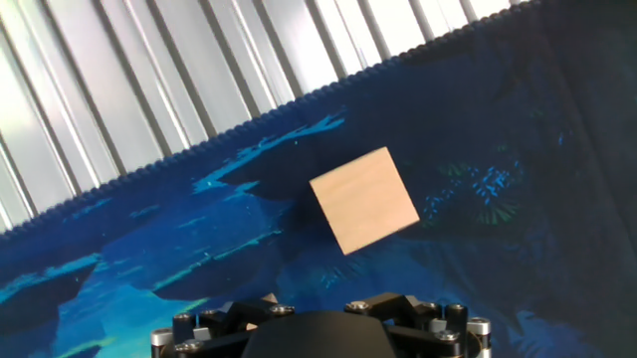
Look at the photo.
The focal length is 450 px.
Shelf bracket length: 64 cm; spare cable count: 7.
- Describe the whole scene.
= The camera looks down past a black gripper at a light wooden block resting on a blue patterned cloth. The cloth has brighter blue and teal areas on the left and is much darker on the right. Beyond its stitched edge, a shiny ribbed metal surface fills the upper left.
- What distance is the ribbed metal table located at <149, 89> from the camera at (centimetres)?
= 37.4
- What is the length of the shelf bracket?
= The shelf bracket is 64 cm long.
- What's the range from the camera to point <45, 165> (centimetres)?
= 37.2
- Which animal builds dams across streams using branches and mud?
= The beaver builds dams from branches and mud.
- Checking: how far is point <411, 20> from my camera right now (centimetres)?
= 38.3
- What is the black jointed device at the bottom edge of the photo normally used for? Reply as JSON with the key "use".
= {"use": "gripping and picking up objects"}
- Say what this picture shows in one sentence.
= A plain wooden block sits on a dark blue printed cloth, with a black gripper at the bottom edge and ribbed metal at the top left.
